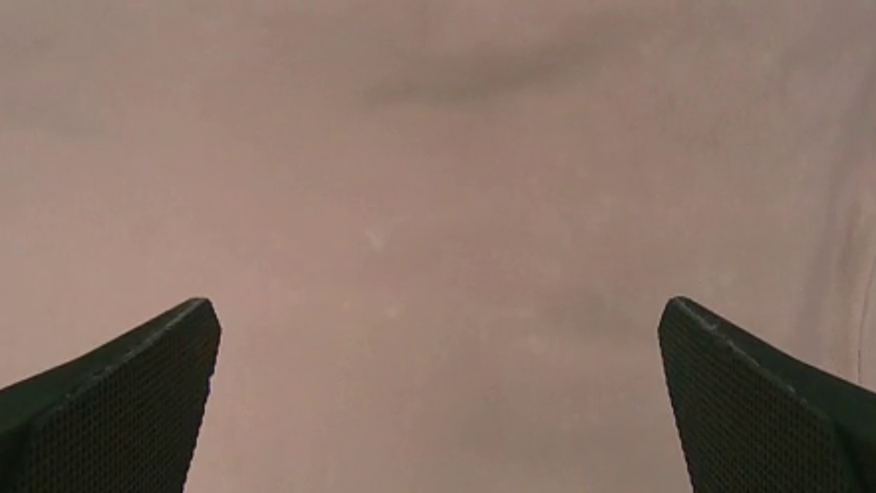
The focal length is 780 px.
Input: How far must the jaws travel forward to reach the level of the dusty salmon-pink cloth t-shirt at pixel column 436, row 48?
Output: 5.5 in
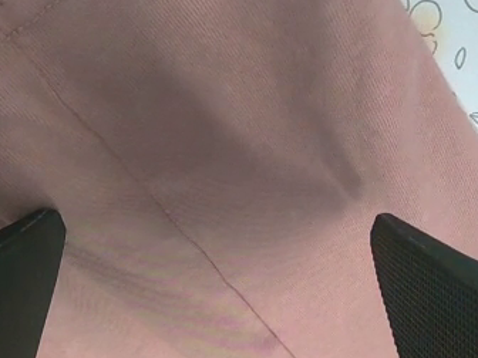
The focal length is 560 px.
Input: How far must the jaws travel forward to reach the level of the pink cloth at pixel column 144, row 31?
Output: 1.0 in
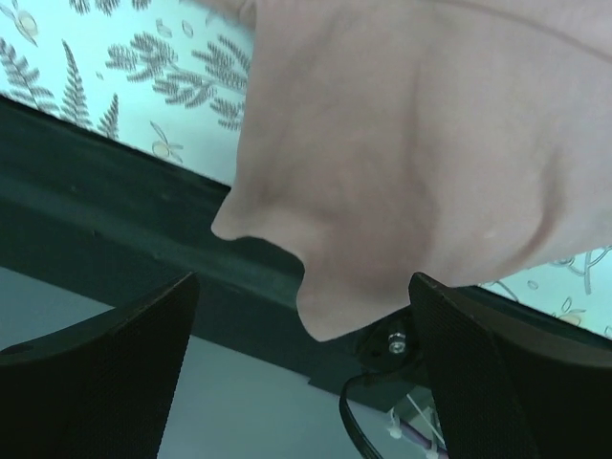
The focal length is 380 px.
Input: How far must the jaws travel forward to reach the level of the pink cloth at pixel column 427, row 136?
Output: 2.2 in
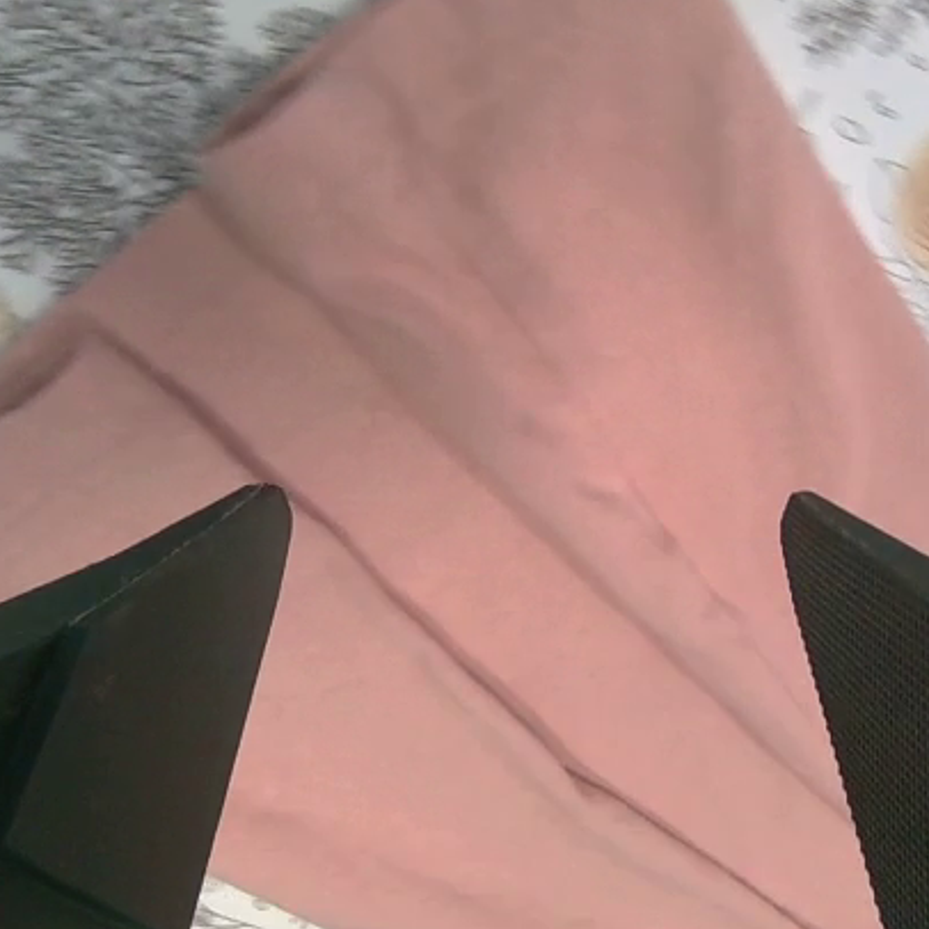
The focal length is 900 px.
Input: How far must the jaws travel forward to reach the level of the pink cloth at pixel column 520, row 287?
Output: 2.8 in
